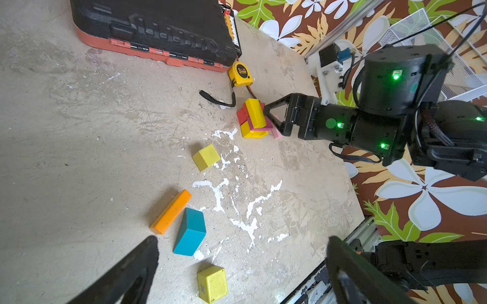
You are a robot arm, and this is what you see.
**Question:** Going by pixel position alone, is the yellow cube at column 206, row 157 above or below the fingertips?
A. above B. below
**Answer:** A

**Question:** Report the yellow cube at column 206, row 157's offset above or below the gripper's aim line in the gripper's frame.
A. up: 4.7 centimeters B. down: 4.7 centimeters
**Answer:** B

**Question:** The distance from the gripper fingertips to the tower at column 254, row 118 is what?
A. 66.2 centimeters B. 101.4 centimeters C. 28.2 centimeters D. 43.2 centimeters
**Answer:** C

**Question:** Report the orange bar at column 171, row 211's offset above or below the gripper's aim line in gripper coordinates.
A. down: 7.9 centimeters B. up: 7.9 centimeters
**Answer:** A

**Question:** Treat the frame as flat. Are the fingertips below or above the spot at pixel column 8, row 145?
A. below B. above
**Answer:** A

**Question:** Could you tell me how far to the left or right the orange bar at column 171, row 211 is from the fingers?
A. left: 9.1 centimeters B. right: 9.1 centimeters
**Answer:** A

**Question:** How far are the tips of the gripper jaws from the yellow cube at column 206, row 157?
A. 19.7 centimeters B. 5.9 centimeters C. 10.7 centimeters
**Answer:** A

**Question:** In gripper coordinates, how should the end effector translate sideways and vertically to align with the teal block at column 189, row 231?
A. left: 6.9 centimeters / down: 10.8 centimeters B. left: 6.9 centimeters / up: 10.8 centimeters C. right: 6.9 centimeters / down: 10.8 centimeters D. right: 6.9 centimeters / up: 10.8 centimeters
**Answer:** A

